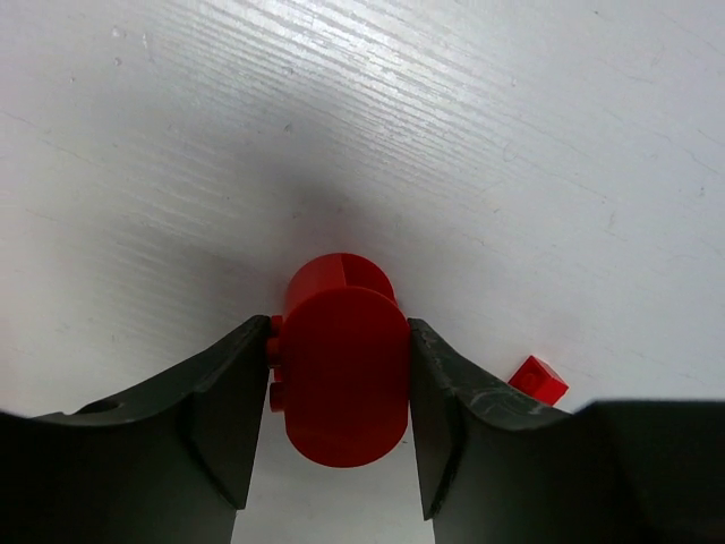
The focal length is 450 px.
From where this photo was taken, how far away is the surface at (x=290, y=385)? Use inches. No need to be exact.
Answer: It's 5 inches away.
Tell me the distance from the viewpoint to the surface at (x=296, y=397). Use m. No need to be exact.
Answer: I'd estimate 0.13 metres.
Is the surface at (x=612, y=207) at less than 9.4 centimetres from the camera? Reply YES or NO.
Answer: NO
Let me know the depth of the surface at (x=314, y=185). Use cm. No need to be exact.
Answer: Approximately 14 centimetres.
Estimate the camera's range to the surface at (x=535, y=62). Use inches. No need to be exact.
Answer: Its depth is about 5 inches.
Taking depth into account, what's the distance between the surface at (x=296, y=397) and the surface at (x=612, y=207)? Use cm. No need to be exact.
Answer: I'd say 13 centimetres.
